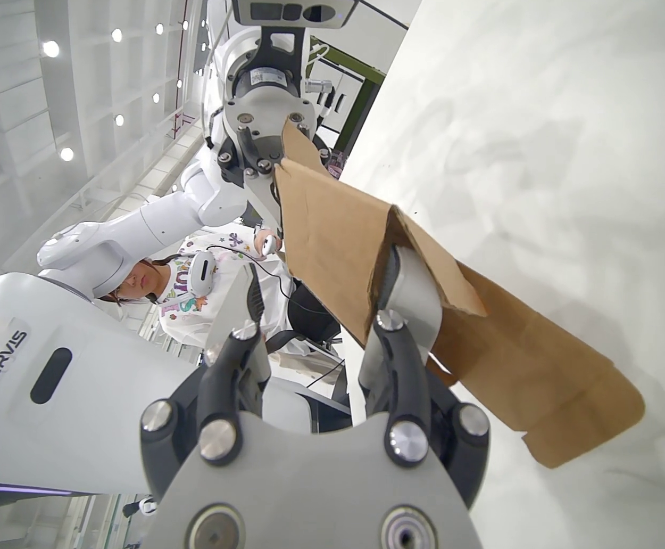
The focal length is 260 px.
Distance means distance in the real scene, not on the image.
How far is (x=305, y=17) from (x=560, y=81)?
20.4cm

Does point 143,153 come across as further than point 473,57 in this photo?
Yes

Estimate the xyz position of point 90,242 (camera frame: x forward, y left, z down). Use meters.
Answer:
(0.430, 0.443, -0.058)

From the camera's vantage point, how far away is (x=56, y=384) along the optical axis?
11.13 inches

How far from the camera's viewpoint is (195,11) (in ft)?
15.29

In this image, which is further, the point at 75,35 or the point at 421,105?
the point at 75,35

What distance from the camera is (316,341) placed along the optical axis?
2.924 ft

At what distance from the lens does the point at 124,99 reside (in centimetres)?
425.0

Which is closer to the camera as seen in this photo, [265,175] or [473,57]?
[265,175]

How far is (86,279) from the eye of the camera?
1.413 ft

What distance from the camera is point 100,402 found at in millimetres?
320

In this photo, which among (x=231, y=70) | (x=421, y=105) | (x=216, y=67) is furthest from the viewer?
(x=421, y=105)

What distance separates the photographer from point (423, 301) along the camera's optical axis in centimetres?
8.7

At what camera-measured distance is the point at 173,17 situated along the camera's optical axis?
176.63 inches

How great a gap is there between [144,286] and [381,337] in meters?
0.93

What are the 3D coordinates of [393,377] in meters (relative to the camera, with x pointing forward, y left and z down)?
(0.073, -0.017, 0.029)

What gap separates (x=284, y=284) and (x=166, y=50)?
6.93 metres

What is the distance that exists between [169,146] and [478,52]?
23.540 ft

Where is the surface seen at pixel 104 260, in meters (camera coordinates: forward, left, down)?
(0.454, 0.436, -0.027)

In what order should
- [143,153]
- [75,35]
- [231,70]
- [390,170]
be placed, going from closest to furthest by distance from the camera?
[231,70] → [390,170] → [75,35] → [143,153]

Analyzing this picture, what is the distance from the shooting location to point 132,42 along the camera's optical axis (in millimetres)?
3893

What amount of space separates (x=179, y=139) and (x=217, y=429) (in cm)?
740.7

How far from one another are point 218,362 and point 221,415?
0.02 m
